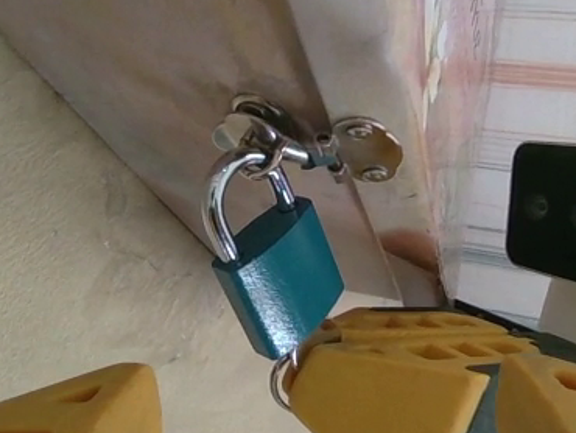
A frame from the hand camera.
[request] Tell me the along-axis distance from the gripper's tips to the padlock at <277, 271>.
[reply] Approximately 2.8 centimetres.
